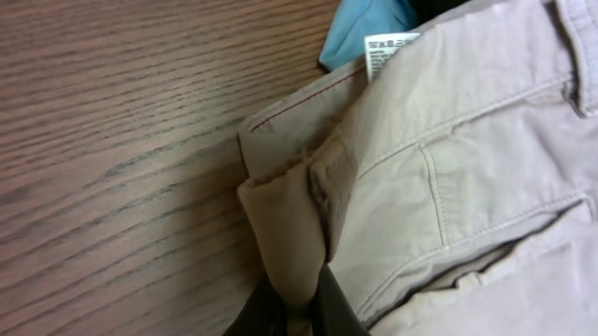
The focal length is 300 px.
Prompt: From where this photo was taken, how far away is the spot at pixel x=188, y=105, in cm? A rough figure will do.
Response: about 16 centimetres

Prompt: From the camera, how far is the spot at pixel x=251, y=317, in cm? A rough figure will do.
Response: about 6 centimetres

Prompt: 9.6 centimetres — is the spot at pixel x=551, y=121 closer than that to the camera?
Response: no

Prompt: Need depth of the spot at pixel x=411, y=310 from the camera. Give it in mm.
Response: about 165 millimetres

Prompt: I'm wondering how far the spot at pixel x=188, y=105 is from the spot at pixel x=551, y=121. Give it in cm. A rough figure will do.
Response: about 21 centimetres

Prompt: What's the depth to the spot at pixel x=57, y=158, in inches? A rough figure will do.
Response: about 6 inches

